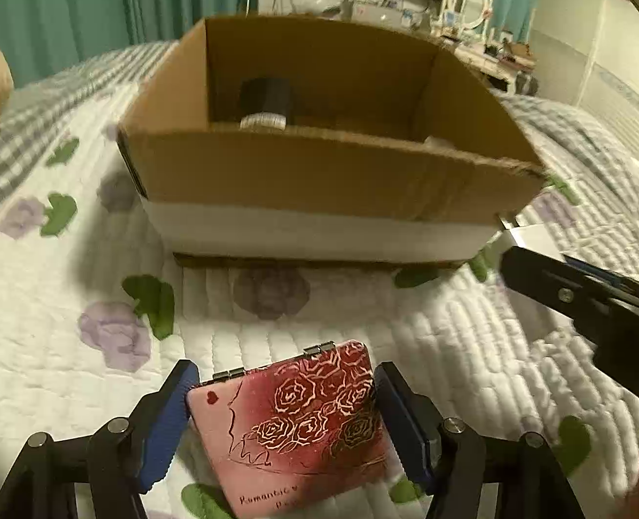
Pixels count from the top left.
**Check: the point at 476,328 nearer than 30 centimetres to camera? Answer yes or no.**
Yes

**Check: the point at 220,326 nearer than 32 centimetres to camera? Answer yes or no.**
Yes

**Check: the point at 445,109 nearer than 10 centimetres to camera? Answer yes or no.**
No

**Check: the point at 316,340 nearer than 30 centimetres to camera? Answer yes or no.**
Yes

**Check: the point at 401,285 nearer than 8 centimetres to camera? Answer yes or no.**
No

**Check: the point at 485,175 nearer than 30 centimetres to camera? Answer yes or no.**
Yes

